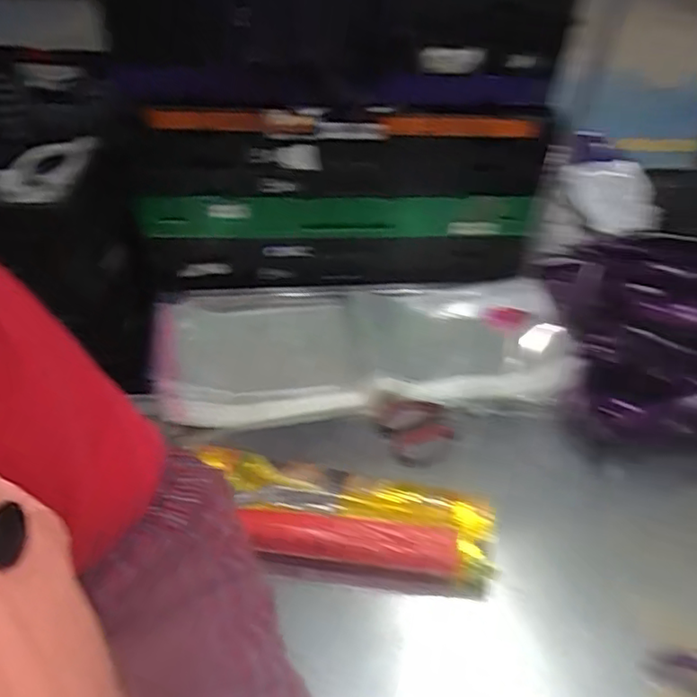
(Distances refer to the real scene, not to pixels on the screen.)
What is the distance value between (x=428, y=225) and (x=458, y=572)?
1.799 feet

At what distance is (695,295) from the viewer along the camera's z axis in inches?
31.53

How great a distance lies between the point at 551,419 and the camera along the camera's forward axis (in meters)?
0.80

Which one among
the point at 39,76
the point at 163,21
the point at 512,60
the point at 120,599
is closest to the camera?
the point at 120,599

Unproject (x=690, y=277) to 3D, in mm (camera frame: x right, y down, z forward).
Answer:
(466, -96, 820)

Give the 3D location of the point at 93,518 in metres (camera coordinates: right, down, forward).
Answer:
(-0.132, 0.088, 0.318)

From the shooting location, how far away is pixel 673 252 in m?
0.87

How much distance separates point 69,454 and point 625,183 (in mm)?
1115

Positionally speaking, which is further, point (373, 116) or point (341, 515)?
point (373, 116)

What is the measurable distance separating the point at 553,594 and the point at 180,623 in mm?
429

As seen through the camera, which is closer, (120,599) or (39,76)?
(120,599)

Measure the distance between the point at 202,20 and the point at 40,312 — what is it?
59.2cm

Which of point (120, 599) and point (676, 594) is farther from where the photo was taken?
point (676, 594)

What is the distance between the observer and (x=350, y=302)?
3.078 ft

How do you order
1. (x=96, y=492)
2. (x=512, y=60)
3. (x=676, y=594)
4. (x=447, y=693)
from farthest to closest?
1. (x=512, y=60)
2. (x=676, y=594)
3. (x=447, y=693)
4. (x=96, y=492)

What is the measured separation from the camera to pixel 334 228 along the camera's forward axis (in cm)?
94.8

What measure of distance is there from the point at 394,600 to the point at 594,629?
203 mm

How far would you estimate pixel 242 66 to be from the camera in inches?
30.26

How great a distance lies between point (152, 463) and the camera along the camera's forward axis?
35.6 cm

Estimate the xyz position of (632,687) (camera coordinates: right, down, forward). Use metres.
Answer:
(0.274, 0.326, 0.578)

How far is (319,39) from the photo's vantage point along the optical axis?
76.9cm

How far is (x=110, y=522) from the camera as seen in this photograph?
0.33 m

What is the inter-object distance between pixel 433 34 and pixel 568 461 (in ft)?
1.92
